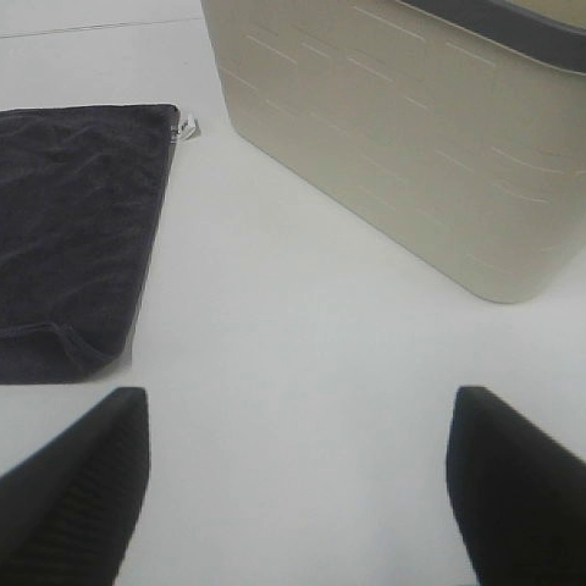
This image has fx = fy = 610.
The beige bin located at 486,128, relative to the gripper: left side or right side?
right
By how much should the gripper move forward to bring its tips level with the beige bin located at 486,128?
~0.228 m
